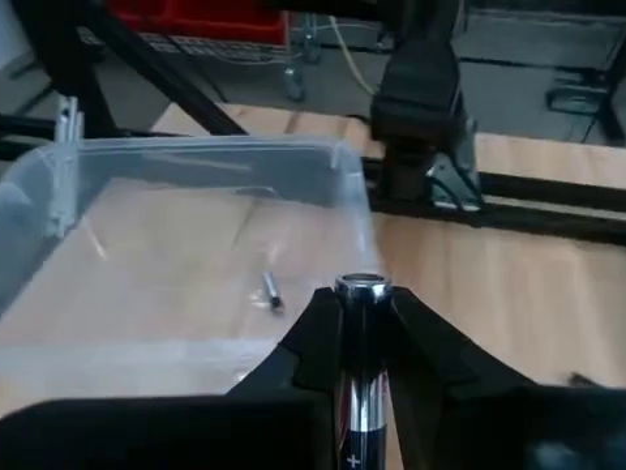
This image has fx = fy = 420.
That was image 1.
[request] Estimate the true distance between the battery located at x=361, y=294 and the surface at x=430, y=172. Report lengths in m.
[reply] 0.401 m
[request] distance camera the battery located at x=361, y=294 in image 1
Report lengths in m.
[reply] 0.097 m
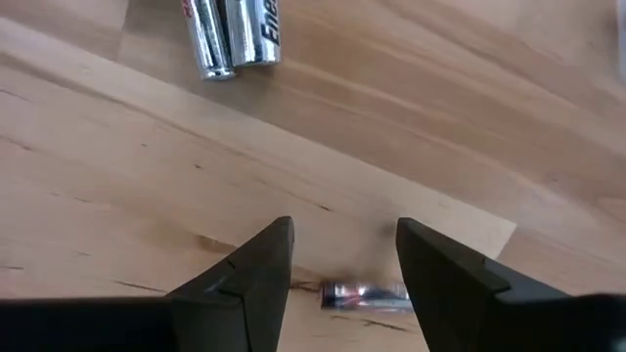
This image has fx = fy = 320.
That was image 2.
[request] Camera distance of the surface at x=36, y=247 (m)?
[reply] 0.106 m
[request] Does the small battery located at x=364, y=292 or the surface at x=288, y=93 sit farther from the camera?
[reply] the small battery located at x=364, y=292
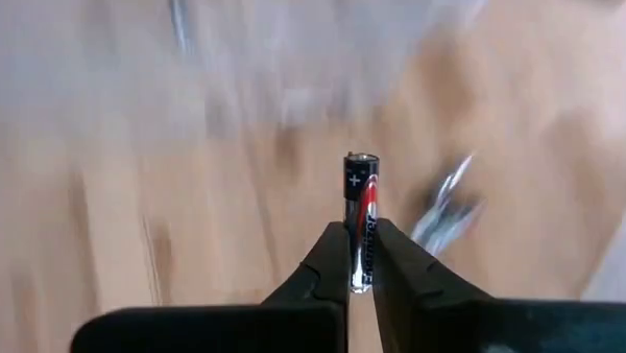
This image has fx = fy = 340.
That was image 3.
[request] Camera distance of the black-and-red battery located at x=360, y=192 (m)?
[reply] 0.095 m
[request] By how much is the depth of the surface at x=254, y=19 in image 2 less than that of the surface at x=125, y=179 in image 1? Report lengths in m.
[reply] 0.455 m
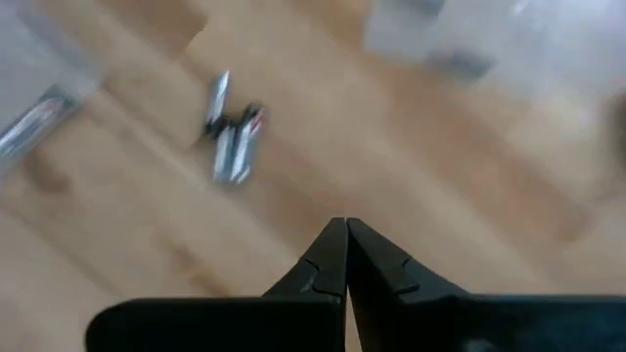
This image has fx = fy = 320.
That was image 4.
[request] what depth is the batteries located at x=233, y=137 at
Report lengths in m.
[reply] 0.215 m
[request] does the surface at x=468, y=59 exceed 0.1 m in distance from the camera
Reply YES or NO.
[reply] YES
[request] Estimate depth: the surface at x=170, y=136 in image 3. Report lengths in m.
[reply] 0.267 m
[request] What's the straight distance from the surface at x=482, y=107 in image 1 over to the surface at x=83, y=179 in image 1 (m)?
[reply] 2.220 m
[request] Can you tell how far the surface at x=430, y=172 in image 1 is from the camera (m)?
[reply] 0.470 m
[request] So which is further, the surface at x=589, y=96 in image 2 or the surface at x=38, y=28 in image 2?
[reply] the surface at x=589, y=96 in image 2
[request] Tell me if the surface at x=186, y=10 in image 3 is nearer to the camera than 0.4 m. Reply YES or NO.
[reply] YES
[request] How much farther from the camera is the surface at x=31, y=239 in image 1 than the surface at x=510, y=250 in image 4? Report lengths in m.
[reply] 0.217 m
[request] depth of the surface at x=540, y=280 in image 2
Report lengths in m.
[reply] 0.130 m
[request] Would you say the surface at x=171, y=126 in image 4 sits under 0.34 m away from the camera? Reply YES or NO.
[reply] YES
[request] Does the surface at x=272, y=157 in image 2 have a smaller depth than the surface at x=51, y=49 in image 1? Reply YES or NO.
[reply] YES
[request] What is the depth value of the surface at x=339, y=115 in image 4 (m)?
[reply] 0.226 m
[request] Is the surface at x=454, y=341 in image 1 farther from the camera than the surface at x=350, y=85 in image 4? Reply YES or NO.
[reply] NO
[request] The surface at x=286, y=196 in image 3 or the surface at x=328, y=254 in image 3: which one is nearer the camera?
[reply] the surface at x=328, y=254 in image 3
